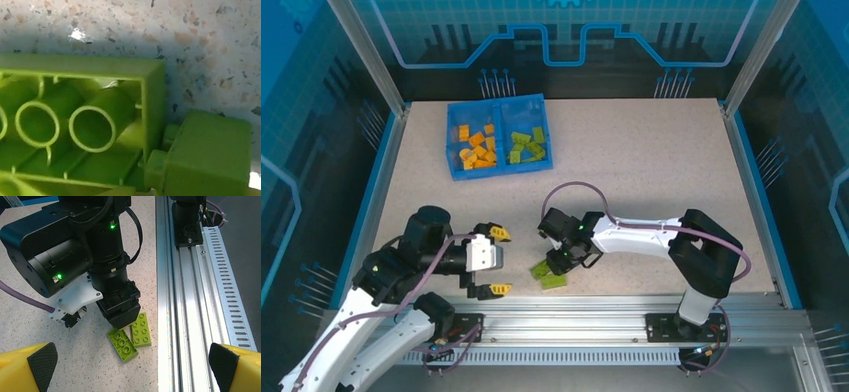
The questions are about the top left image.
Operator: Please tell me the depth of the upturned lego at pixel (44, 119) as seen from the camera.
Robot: approx. 0.105 m
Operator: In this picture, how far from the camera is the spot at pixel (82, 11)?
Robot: approx. 0.108 m
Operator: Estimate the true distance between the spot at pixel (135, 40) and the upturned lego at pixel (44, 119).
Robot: approx. 0.035 m
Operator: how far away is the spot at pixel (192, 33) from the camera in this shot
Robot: approx. 0.099 m
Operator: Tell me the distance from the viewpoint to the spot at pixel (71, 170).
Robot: approx. 0.101 m
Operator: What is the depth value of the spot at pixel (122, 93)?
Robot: approx. 0.101 m
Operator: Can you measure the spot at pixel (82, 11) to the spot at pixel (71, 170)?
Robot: approx. 0.047 m
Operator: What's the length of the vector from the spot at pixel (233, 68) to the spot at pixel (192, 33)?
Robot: approx. 0.016 m
